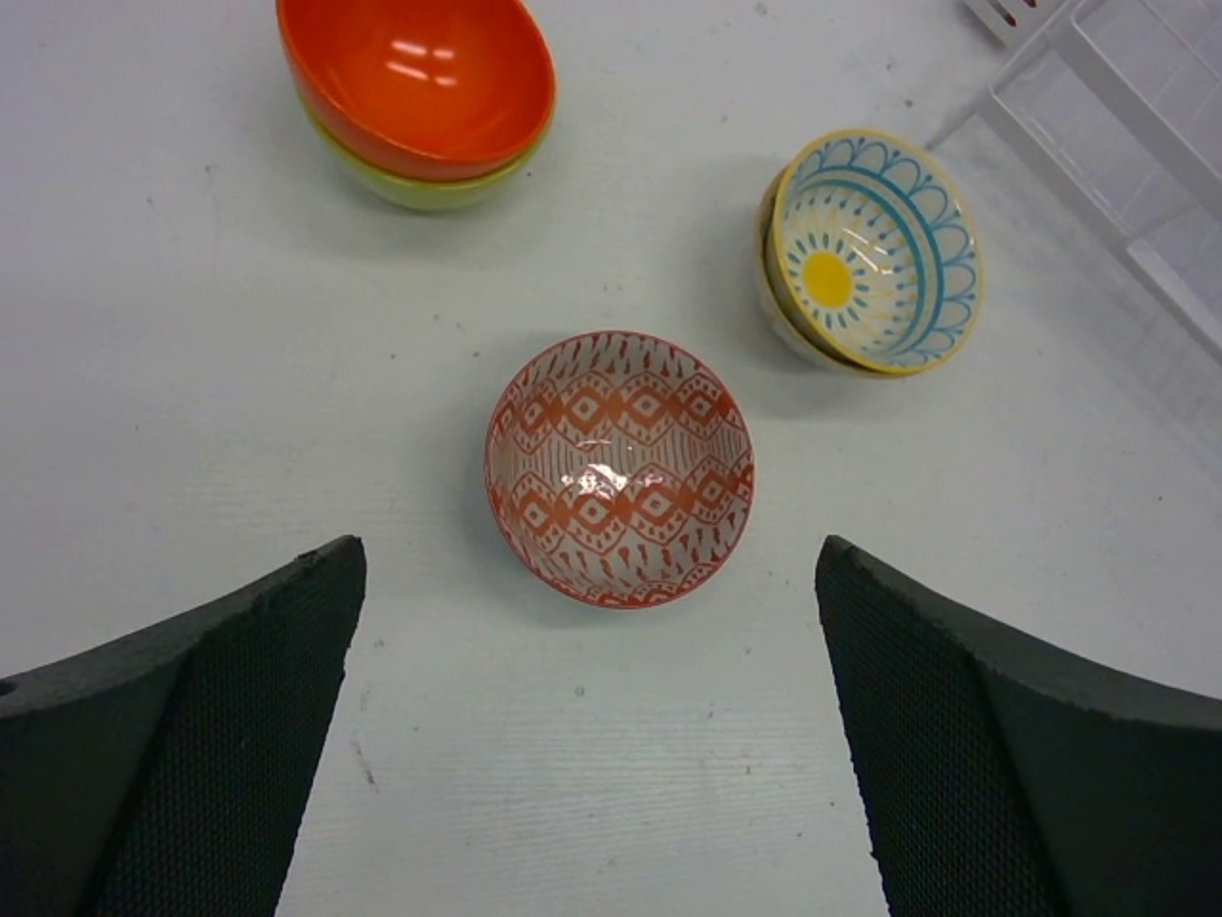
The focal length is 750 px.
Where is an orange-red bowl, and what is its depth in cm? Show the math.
Pixel: (417, 77)
Edges: (298, 90), (554, 90)
Size in the image = 554 − 298 = 256 px
True size ≈ 10.8 cm
Distance from the camera = focal length × true size ÷ size in the image = 750 × 10.8 ÷ 256 = 31.6 cm
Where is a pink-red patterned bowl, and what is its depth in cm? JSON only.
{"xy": [619, 467], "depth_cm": 35.7}
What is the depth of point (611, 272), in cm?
38.6
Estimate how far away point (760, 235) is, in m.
0.347
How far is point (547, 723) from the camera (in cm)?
33.7
